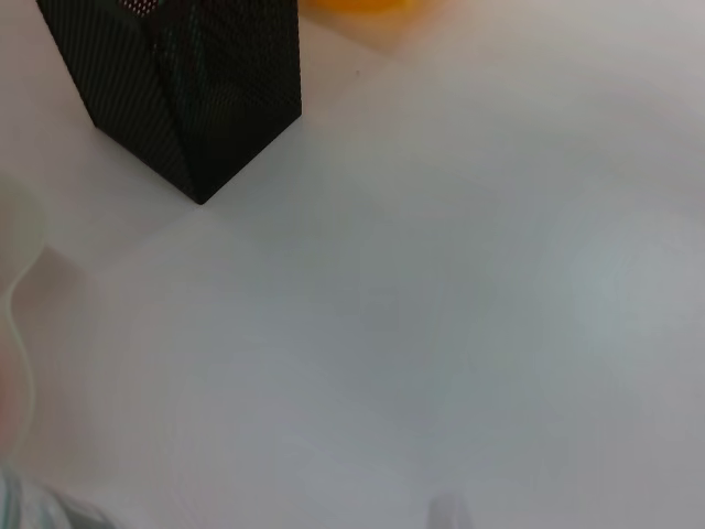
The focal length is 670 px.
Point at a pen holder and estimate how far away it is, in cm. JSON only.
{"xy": [187, 76], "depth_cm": 23.9}
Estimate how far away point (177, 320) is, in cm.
27.5
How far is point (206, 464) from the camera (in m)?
0.25
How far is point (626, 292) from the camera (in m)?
0.29
